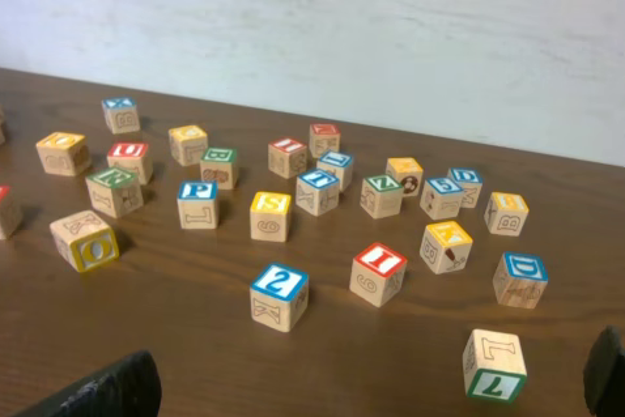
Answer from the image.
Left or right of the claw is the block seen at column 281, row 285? left
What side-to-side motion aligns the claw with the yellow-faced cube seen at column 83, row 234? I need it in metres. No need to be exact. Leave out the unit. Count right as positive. -0.20
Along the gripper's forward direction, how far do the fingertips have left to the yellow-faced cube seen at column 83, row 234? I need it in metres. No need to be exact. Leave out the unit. 0.19
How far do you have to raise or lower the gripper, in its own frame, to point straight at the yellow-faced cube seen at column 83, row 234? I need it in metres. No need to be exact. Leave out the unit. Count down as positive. 0.05
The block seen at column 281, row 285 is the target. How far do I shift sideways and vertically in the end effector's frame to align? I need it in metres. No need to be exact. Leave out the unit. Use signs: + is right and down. -0.06, 0.08
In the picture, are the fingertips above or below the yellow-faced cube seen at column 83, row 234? below
